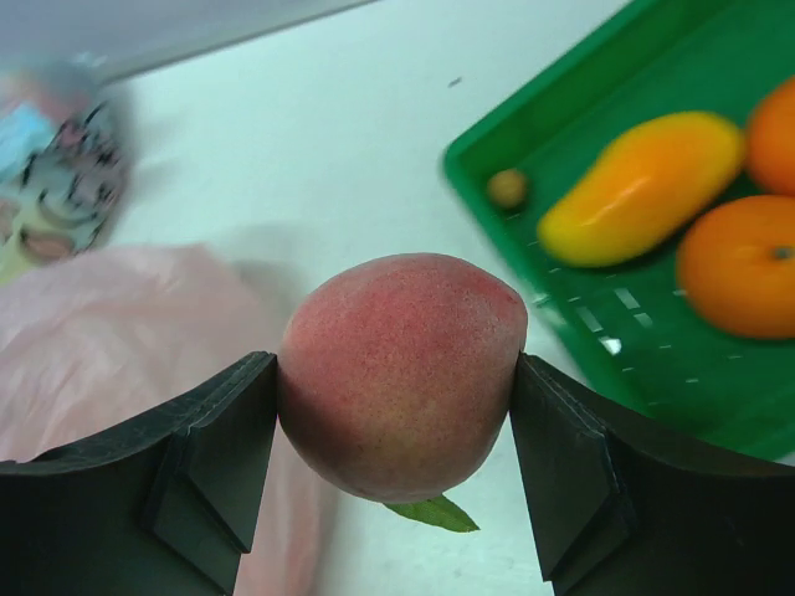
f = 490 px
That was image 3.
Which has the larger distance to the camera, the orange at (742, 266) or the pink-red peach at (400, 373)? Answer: Comparing the orange at (742, 266) with the pink-red peach at (400, 373), the object at greater depth is the orange.
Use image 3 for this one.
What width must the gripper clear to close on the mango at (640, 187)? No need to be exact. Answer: Measured across, the mango at (640, 187) comes to 6 cm.
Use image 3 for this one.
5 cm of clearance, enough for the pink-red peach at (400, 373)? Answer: nope
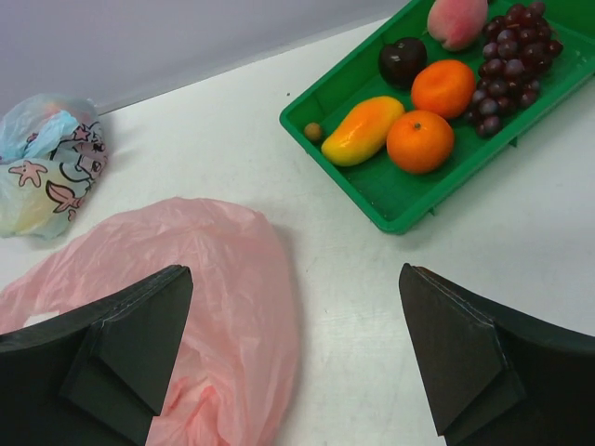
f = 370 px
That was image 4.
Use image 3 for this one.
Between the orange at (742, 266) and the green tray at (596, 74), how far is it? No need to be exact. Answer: distance from the green tray at (596, 74) to the orange at (742, 266) is roughly 16 cm
